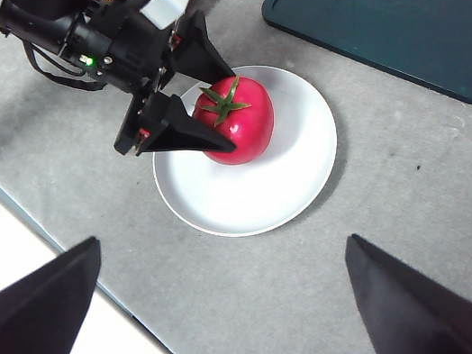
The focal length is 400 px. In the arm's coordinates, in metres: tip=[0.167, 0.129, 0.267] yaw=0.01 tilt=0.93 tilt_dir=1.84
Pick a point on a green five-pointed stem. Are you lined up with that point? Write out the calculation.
Green five-pointed stem: pixel (225, 106)
Going straight down, the gripper lands at: (318, 333)
Gap right in the image ≈ -0.048 m
Gap up in the image ≈ 0.164 m
Image right, in the arm's axes = (cos(yaw), sin(yaw)) = (cos(0.01), sin(0.01)) = (1.000, 0.010)
Image up, in the arm's axes = (-sin(yaw), cos(yaw)) = (-0.010, 1.000)
Move = gap right × image right + gap up × image up = -0.048 × (1.000, 0.010) + 0.164 × (-0.010, 1.000) = (-0.050, 0.164) m
Goal = tip + move = (0.167, 0.129) + (-0.050, 0.164) = (0.117, 0.293) m
Distance to move = √((-0.050)² + 0.164²) = 0.171 m
Lined up (within 0.02 m)? 0.171 ≥ 0.02, so no
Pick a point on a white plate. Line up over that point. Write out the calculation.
White plate: pixel (247, 199)
Going straight down, the gripper lands at: (318, 333)
Gap right in the image ≈ -0.054 m
Gap up in the image ≈ 0.117 m
Image right, in the arm's axes = (cos(yaw), sin(yaw)) = (cos(0.01), sin(0.01)) = (1.000, 0.010)
Image up, in the arm's axes = (-sin(yaw), cos(yaw)) = (-0.010, 1.000)
Move = gap right × image right + gap up × image up = -0.054 × (1.000, 0.010) + 0.117 × (-0.010, 1.000) = (-0.055, 0.116) m
Goal = tip + move = (0.167, 0.129) + (-0.055, 0.116) = (0.112, 0.245) m
Distance to move = √((-0.055)² + 0.116²) = 0.128 m
Already lined up (within 0.02 m)? 0.128 ≥ 0.02, so no
